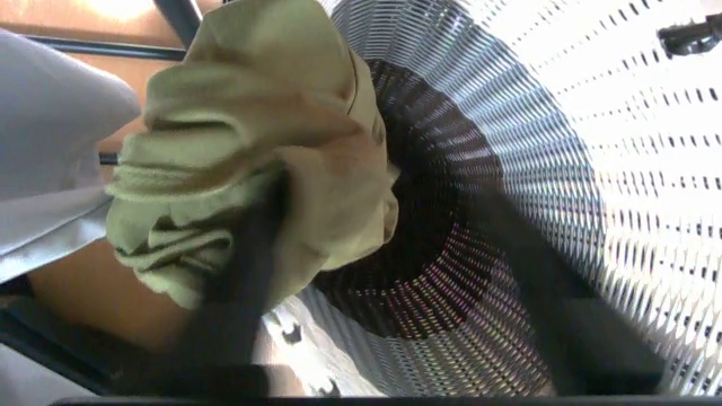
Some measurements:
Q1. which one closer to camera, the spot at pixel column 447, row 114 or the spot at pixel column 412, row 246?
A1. That would be the spot at pixel column 447, row 114.

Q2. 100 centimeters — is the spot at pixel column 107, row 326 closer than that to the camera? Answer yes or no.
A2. Yes.

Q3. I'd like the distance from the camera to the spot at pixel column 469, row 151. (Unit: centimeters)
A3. Its depth is about 53.4 centimeters.

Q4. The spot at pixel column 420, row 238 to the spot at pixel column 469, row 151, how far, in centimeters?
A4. 16.8 centimeters

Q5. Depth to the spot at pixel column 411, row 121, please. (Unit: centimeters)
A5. Somewhere near 55.4 centimeters.

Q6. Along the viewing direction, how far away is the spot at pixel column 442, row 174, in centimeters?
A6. 58.7 centimeters or so.

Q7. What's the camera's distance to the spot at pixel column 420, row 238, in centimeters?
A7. Maybe 61.5 centimeters.

